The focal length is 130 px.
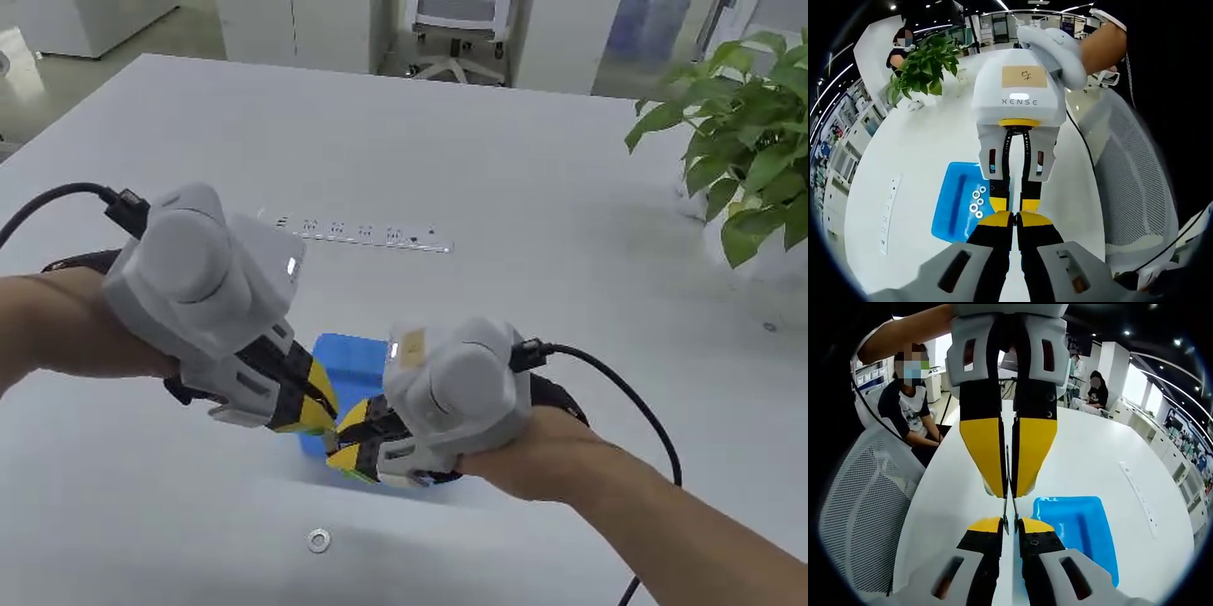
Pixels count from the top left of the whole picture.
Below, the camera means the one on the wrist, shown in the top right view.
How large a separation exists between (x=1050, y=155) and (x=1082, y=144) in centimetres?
24.8

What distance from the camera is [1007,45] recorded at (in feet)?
13.079

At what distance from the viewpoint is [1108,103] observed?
278 mm

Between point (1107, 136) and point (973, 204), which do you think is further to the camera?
point (1107, 136)

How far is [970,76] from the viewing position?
71.9 centimetres

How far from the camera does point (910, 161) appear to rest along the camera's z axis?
1.149 ft

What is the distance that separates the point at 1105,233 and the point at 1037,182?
0.265 metres

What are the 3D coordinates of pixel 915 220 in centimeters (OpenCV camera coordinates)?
(-25.7, 17.8, 23.6)

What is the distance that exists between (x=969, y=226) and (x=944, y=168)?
0.177 m

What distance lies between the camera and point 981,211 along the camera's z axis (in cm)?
25.5

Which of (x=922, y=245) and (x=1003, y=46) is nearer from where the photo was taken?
(x=922, y=245)

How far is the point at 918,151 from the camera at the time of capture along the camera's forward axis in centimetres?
37.4

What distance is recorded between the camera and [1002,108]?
2.84 inches

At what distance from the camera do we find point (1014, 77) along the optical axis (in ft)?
0.224

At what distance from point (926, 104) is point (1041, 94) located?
706mm

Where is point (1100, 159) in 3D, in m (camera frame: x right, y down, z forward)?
(0.251, 0.024, 0.328)

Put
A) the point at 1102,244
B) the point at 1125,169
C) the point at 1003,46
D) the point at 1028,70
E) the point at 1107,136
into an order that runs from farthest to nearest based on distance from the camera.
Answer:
the point at 1003,46 → the point at 1107,136 → the point at 1125,169 → the point at 1102,244 → the point at 1028,70

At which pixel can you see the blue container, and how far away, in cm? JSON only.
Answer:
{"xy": [951, 217], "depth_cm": 24.2}
